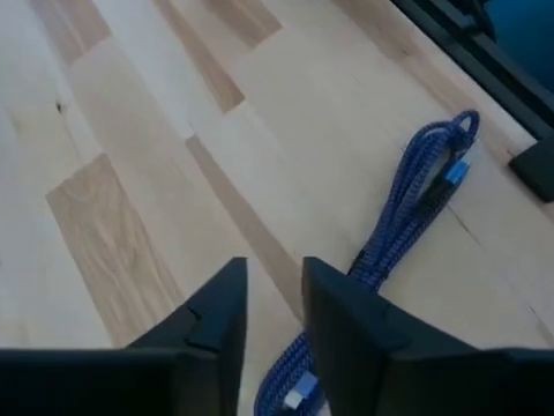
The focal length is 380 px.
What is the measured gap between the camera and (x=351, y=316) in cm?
7.1

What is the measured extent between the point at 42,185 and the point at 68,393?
0.229 meters

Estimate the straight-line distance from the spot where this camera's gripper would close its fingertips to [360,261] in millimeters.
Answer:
82

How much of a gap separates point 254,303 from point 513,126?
156 mm

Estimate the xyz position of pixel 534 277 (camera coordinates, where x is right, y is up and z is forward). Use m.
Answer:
(0.116, -0.032, 0.178)

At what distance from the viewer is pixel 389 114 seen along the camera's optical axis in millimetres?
205

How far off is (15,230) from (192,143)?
0.406ft

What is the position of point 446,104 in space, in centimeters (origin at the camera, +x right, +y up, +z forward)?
(8.7, 5.4, 20.2)

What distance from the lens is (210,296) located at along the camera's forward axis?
78 millimetres

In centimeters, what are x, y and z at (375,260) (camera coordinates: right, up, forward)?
(4.6, -2.5, 17.9)

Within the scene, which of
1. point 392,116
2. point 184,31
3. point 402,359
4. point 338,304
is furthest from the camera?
point 184,31

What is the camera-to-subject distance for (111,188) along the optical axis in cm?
21.5

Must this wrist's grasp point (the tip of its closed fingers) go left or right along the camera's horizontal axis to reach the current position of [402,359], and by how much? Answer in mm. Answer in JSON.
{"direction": "right", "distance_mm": 18}

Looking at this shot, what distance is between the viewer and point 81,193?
0.217 m

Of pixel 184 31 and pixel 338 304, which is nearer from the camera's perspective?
pixel 338 304

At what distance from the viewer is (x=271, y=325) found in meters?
0.186

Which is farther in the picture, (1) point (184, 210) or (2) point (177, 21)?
(2) point (177, 21)

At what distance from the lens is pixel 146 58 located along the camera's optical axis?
9.22 inches

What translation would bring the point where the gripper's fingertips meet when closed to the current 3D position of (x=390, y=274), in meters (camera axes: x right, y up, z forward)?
(0.054, -0.012, 0.075)

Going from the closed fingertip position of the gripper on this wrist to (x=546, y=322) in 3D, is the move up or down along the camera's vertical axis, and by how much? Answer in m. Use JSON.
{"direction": "down", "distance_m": 0.030}

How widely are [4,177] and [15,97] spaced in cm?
5.8

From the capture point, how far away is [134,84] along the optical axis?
230mm

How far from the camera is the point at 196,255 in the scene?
7.84 inches

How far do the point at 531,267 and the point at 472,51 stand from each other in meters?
0.114

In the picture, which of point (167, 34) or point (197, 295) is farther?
point (167, 34)

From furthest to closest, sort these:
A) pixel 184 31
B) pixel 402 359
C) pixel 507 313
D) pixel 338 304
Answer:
pixel 184 31 → pixel 507 313 → pixel 338 304 → pixel 402 359

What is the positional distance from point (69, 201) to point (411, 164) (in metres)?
0.194
